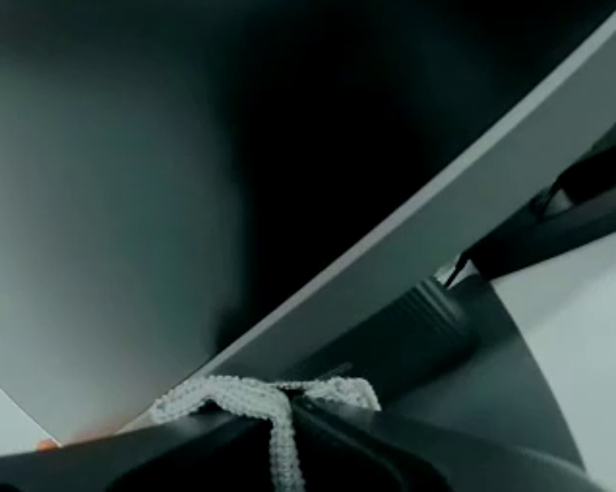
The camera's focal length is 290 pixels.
> From this vantage point, how far off is point (171, 440) in m?
0.061 metres
> How far back from the lens is point (184, 409) in m?
0.084 metres
> Distance of point (210, 421) from the lens in m?
0.077 metres
> Camera distance of point (82, 456) in m?
0.049 metres
> Please tell me the depth of point (181, 432) as seen from the camera. [m]
0.067 metres
> Camera distance of point (163, 429) in m?
0.067 metres
